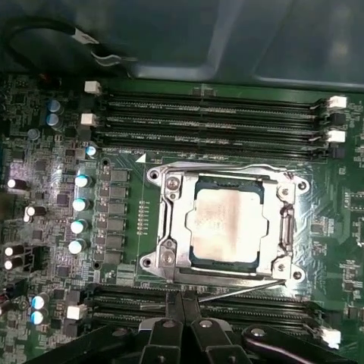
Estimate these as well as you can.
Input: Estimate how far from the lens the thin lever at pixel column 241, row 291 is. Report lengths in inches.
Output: Around 7.4 inches.
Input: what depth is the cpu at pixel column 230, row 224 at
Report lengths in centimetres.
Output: The camera is 18.6 centimetres from the cpu at pixel column 230, row 224.
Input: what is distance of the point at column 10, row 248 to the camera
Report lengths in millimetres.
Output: 177 millimetres.
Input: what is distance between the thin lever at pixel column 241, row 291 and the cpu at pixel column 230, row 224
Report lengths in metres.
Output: approx 0.043 metres
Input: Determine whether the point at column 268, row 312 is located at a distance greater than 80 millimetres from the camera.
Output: yes
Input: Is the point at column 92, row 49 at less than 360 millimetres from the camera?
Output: yes
